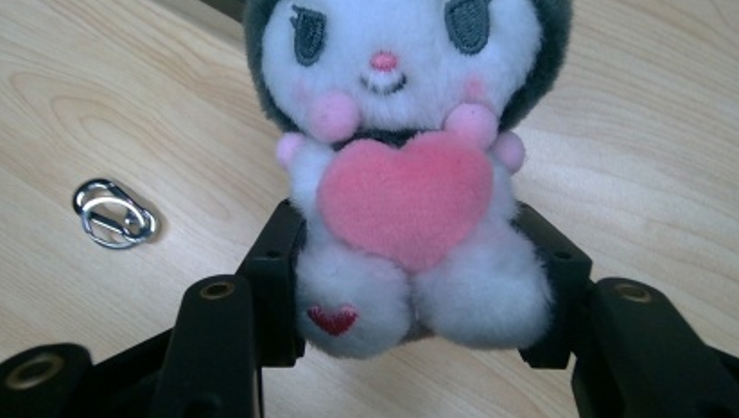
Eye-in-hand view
1. From the spot at <241, 302>, how far is the spot at <155, 296>, in mm? Reply in plain English.
The spot at <155, 296> lies at a distance from the spot at <241, 302> of about 169 millimetres.
2. From the camera, how far is the spot at <522, 400>, in mm? Reply in plain English.
From the viewpoint of this photo, the spot at <522, 400> is 189 millimetres away.
3. So how far away from us is the spot at <155, 296> in this picture, in mm? Reply in plain English.
The spot at <155, 296> lies at roughly 204 millimetres from the camera.
4. Along the viewing direction, how far away is the spot at <377, 363>, in mm? Reply in plain English.
The camera sees the spot at <377, 363> at a depth of 194 millimetres.
5. Q: distance between the spot at <377, 293> and the spot at <712, 122>, in mm? Reply in plain English.
A straight line from the spot at <377, 293> to the spot at <712, 122> would be 223 millimetres long.
6. Okay, the spot at <20, 160> versus the spot at <241, 302>: which one's closer to the camera? Reply in plain English.
Of the spot at <241, 302> and the spot at <20, 160>, the one nearer the lens is the spot at <241, 302>.
